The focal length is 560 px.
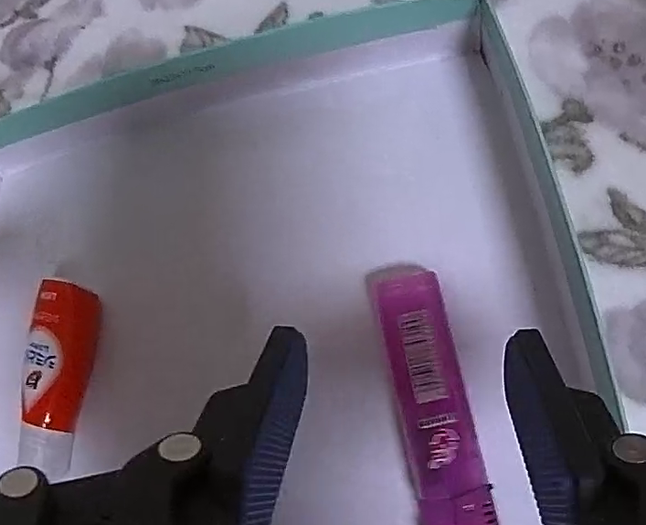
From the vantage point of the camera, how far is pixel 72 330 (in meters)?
0.179

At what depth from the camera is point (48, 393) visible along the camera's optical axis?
17.3cm

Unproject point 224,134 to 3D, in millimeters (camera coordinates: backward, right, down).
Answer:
(-211, -39, -48)

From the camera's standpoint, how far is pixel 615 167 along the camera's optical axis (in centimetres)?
17.3

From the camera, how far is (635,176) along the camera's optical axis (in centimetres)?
17.0

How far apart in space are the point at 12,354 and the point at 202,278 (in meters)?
0.093

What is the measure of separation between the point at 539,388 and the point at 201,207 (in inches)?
5.74

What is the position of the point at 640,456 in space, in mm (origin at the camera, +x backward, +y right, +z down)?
(-68, 44, 29)

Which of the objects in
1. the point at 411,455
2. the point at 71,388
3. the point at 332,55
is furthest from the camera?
the point at 332,55

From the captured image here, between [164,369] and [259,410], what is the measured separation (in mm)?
105

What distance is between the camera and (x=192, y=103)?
214mm

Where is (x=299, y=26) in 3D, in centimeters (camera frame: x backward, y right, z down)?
(-18.6, -1.0, -8.2)

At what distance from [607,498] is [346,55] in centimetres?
17.4

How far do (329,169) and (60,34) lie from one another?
0.184 meters

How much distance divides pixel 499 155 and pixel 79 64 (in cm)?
20.5

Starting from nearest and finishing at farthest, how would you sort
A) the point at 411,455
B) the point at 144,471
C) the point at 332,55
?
the point at 144,471 < the point at 411,455 < the point at 332,55

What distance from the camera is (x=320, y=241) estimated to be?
18.7 centimetres

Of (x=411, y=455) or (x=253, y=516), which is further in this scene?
(x=411, y=455)

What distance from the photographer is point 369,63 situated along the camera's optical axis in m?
0.202

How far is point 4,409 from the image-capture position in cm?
19.8

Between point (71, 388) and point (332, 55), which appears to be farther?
point (332, 55)

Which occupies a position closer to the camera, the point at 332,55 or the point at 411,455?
the point at 411,455

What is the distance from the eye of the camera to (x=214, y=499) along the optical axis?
0.249 ft
